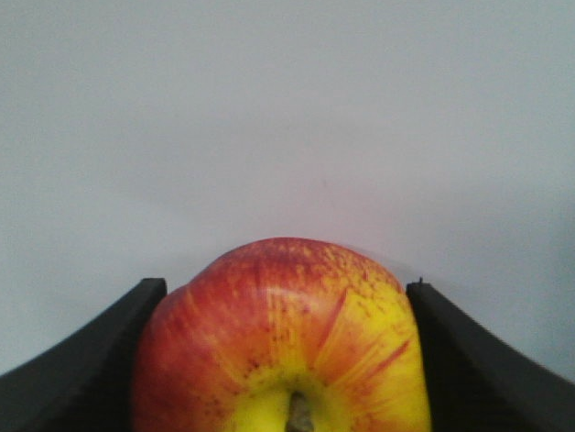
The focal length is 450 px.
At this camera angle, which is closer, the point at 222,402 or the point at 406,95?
the point at 222,402

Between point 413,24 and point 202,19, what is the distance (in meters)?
0.064

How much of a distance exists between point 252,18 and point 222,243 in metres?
0.073

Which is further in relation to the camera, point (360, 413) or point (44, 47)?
point (44, 47)

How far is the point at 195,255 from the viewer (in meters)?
0.157

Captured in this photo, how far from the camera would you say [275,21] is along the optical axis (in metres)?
0.138

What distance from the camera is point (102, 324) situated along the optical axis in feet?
0.319

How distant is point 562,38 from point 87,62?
14.6 centimetres

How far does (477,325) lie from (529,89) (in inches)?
3.00

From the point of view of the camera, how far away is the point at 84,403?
6.6 cm

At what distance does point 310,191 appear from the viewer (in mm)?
147

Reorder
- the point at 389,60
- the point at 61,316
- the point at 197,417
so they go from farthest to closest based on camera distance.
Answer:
the point at 61,316 → the point at 389,60 → the point at 197,417

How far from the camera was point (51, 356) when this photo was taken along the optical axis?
0.277 ft

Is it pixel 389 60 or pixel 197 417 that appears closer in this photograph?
pixel 197 417

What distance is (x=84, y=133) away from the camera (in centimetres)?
15.4

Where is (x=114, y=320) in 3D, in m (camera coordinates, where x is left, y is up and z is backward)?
(0.037, -0.022, -0.099)

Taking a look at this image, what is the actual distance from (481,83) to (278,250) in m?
0.080

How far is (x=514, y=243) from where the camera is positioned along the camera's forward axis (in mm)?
142

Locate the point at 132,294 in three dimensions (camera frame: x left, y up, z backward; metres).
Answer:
(0.038, -0.019, -0.112)

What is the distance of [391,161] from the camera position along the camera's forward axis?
0.464 ft

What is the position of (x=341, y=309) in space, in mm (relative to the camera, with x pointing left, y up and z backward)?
(-10, -17, -81)

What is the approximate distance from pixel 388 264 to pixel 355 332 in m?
0.072

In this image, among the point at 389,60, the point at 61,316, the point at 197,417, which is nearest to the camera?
the point at 197,417
